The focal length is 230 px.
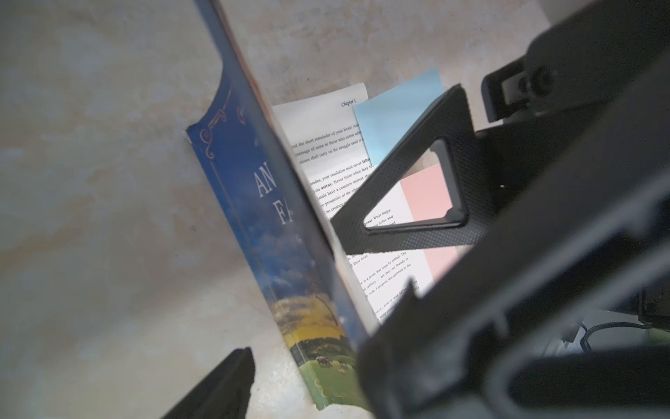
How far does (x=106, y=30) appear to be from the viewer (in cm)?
13.5

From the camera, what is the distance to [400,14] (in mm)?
245

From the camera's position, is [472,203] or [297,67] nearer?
[472,203]

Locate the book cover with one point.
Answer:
[261,203]

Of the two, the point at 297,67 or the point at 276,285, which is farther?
the point at 297,67

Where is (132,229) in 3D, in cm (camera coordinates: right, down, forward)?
(-12.0, 0.7, 13.4)

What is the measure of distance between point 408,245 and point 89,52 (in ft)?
0.653

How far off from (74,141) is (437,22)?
1.131ft

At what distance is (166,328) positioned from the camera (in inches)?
5.48

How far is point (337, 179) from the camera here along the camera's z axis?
0.647ft

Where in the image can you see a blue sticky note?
(395, 120)

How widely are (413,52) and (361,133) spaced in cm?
11.9

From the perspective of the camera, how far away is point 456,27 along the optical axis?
0.290 meters

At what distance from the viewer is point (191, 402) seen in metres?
0.064

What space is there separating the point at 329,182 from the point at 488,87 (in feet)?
0.400

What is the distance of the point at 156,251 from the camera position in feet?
0.456

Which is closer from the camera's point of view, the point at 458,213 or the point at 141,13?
the point at 458,213

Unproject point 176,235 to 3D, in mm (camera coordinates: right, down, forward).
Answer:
(-100, 11, 144)

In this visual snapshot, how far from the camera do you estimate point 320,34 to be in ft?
0.653
